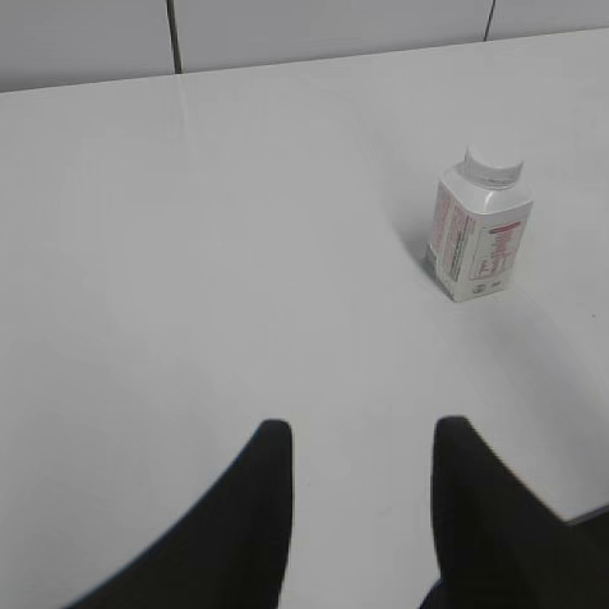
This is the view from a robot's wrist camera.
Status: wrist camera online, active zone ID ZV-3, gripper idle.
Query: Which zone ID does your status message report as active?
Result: ZV-3
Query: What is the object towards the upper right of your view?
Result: It is a white, square-sided bottle with a white cap and reddish printing on its sides.
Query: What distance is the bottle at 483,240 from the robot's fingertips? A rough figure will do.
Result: 307 millimetres
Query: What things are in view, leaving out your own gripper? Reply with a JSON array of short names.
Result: ["white bottle with red print", "white table"]
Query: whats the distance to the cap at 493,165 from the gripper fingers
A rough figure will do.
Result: 295 millimetres
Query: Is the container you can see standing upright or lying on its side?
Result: Standing upright
